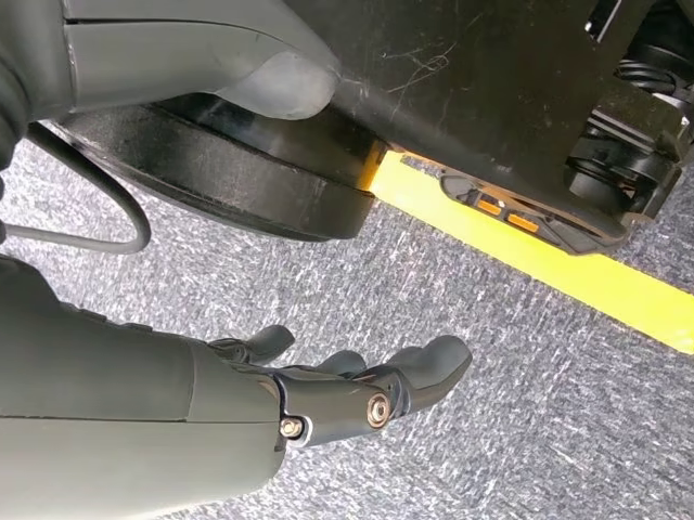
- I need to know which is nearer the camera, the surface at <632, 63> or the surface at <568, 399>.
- the surface at <632, 63>
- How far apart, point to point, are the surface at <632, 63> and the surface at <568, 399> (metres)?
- 0.403 m
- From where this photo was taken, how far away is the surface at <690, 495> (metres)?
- 0.447 m
